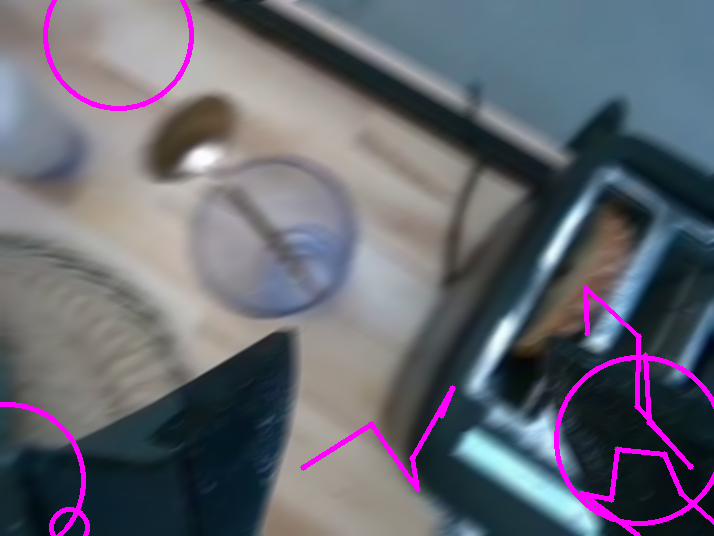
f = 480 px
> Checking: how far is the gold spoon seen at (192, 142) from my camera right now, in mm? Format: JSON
{"answer_mm": 222}
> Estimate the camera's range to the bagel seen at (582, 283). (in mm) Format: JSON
{"answer_mm": 238}
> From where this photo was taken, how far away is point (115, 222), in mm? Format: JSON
{"answer_mm": 412}
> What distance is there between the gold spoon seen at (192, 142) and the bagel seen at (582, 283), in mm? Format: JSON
{"answer_mm": 201}
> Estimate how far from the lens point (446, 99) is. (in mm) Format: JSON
{"answer_mm": 409}
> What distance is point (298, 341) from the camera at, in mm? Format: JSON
{"answer_mm": 390}
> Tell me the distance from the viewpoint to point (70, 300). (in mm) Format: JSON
{"answer_mm": 396}
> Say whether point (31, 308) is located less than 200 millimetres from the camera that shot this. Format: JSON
{"answer": false}
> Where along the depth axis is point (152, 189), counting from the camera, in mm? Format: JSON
{"answer_mm": 416}
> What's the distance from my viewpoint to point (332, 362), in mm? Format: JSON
{"answer_mm": 386}
